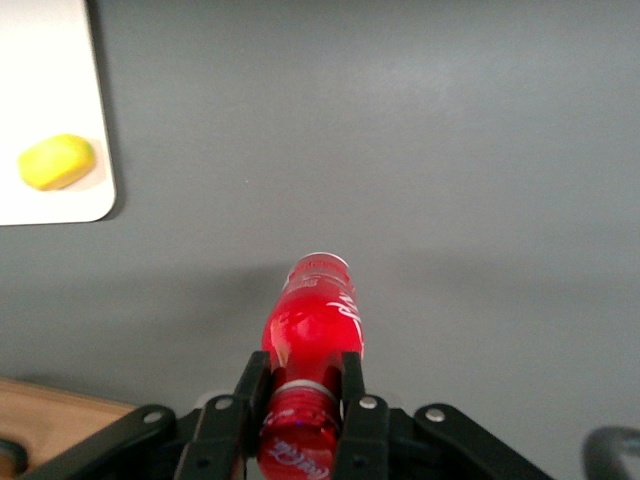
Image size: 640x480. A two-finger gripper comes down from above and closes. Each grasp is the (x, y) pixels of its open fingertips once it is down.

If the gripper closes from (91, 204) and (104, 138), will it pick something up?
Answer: No

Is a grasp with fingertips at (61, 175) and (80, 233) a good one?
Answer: No

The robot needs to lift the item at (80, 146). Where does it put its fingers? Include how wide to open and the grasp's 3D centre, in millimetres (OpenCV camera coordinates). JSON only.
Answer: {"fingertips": [[46, 134], [82, 188]], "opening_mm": 64, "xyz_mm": [-278, -84, 409]}

